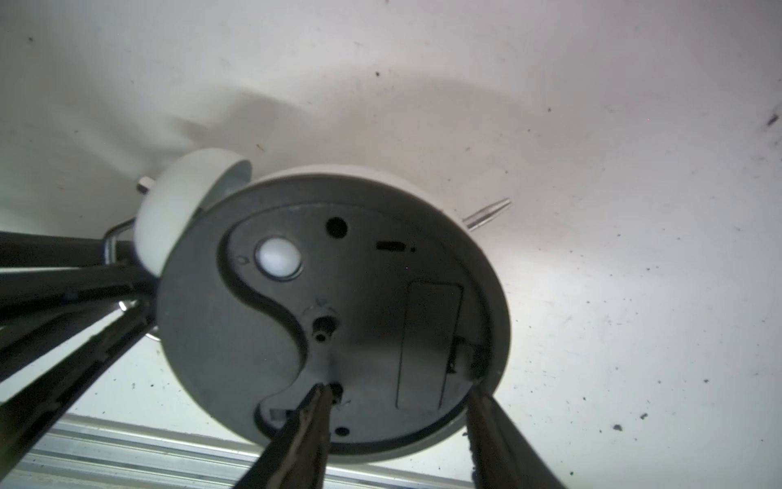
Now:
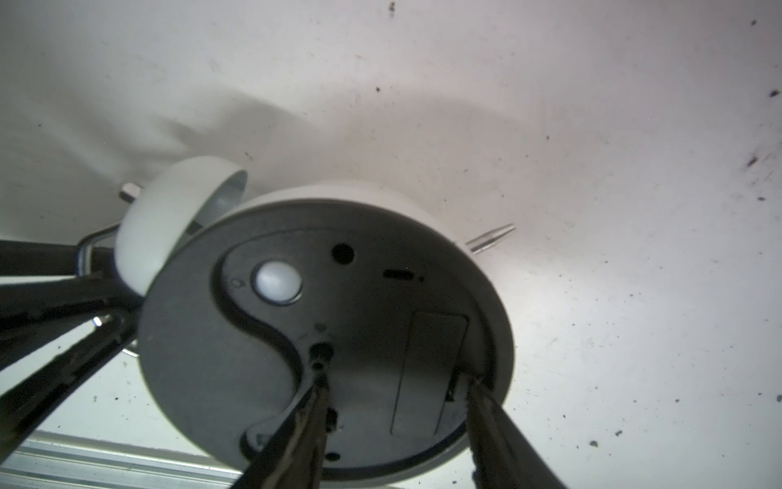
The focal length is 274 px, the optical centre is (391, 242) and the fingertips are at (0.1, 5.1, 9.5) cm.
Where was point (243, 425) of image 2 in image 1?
[256, 399]
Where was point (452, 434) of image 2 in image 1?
[456, 407]
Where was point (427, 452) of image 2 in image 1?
[433, 426]
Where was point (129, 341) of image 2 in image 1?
[153, 324]
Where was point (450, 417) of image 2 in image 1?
[452, 390]
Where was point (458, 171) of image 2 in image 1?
[460, 150]
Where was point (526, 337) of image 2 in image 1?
[539, 316]
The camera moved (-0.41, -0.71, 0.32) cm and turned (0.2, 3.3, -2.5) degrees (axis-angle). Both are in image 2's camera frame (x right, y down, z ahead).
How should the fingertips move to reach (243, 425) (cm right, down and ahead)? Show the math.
Match in image 1: (256, 399)
Lens distortion: small
Without the rotation = (256, 399) rotated by (-0.2, -3.3, 2.5) degrees = (228, 399)
Disparity in y = 399 - 425 = -26 px
Pixels from centre = 399 - 242 = 157 px
Depth = (focal length * move down - pixels from centre * move ahead) / disparity = (274 * (-0.71) - 157 * 0.32) / (-26) = (-194.54 - 50.24) / (-26) = -244.78 / (-26) = 9.4 cm
Right of the camera ~ -5.1 cm
Down from the camera ~ 5.9 cm
From the fingertips = (right, down, depth) - fingertips = (-5.1, 5.9, 9.4) - (0.1, 5.1, 9.5) = (-5.2, 0.8, -0.1) cm
Between the fingers? no
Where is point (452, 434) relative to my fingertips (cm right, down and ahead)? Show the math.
Match in image 1: (456, 407)
Lens distortion: small
Without the rotation = (456, 407) rotated by (-0.2, -3.3, 2.5) degrees = (432, 409)
Disparity in y = 409 - 434 = -25 px
Pixels from centre = 409 - 242 = 167 px
Depth = (focal length * move down - pixels from centre * move ahead) / disparity = (274 * (-0.71) - 167 * 0.32) / (-25) = (-194.54 - 53.44) / (-25) = -247.98 / (-25) = 9.9 cm
Right of the camera ~ 2.2 cm
Down from the camera ~ 6.5 cm
From the fingertips = (right, down, depth) - fingertips = (2.2, 6.5, 9.9) - (0.1, 5.1, 9.5) = (2.1, 1.4, 0.4) cm
Between the fingers? maybe
